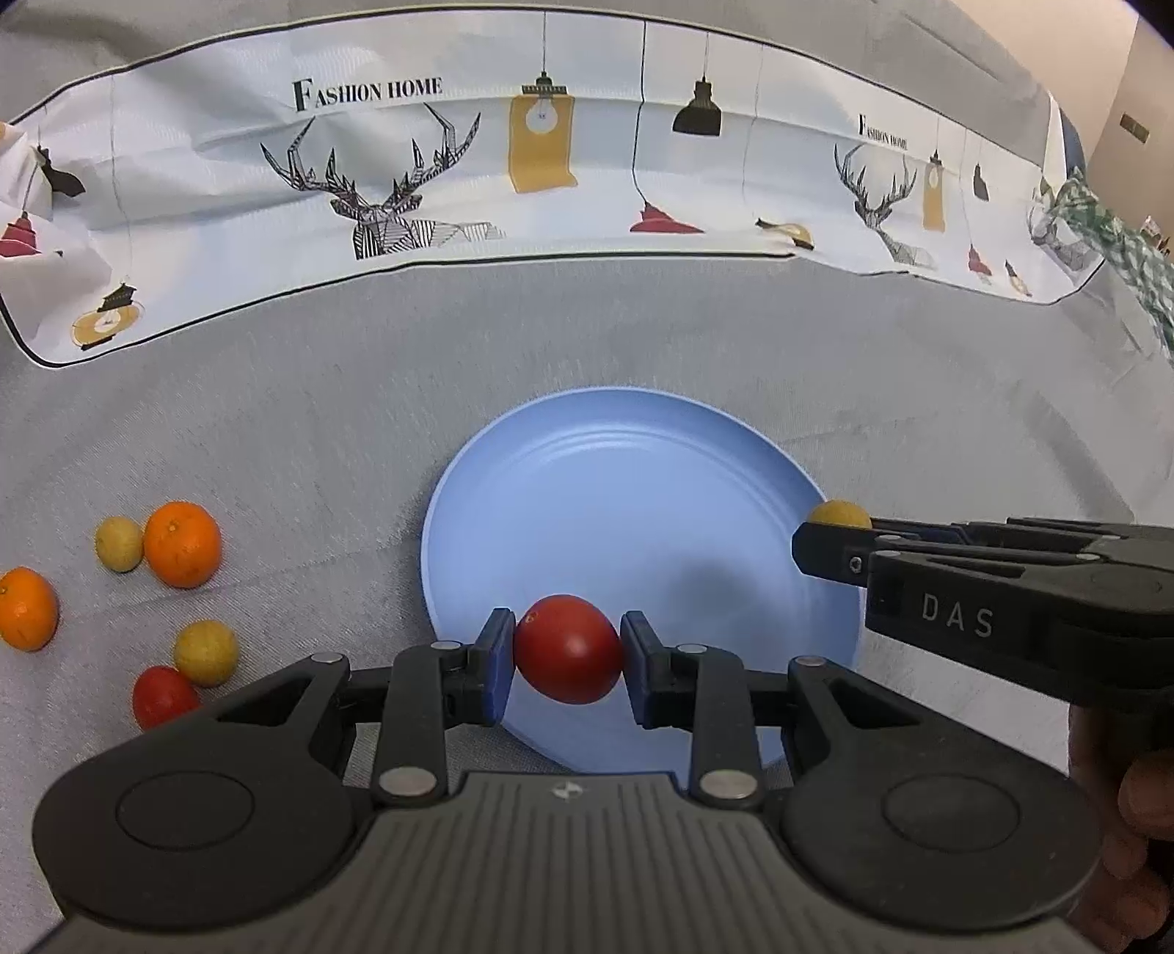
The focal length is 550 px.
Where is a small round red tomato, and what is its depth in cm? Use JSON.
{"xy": [569, 654], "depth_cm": 13.4}
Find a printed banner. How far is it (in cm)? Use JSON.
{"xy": [197, 183], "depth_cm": 30.8}
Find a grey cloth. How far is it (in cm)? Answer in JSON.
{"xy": [312, 419], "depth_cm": 26.4}
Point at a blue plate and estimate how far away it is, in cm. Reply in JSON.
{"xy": [621, 498], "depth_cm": 26.4}
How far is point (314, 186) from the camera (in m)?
0.368
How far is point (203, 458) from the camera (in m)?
0.235
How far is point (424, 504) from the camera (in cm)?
24.7
